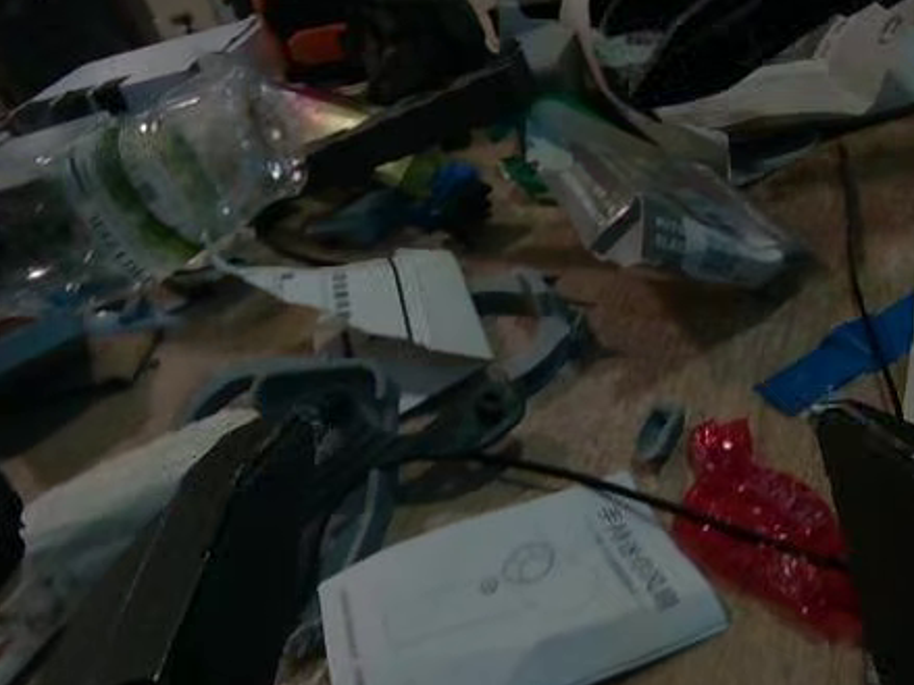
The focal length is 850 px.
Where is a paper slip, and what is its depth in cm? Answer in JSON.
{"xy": [515, 611], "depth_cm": 19.7}
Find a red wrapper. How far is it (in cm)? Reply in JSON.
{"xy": [765, 511], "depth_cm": 20.8}
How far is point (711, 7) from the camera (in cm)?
28.8
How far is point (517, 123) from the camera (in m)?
0.357
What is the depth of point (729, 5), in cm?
28.8
